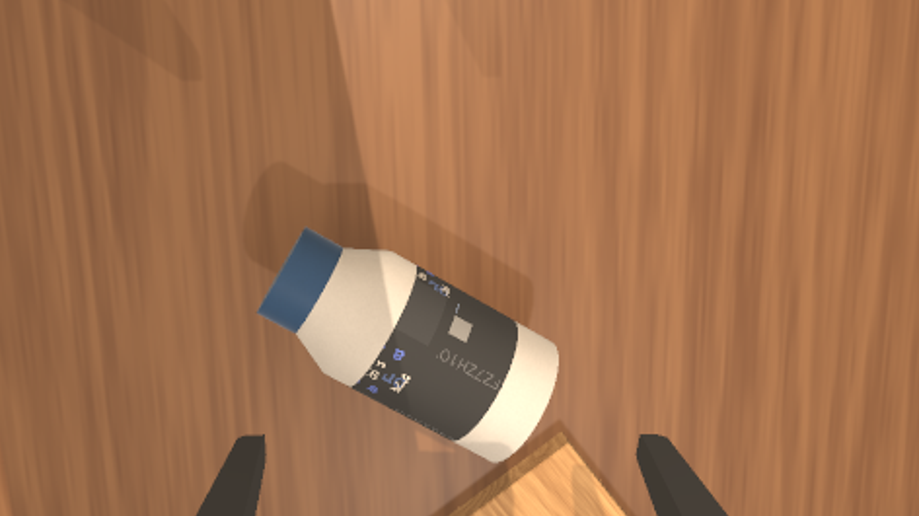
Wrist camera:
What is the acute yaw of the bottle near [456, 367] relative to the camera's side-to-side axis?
31°.
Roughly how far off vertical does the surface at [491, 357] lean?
57°.
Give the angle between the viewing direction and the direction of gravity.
14°.
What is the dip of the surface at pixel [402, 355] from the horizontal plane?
1°.
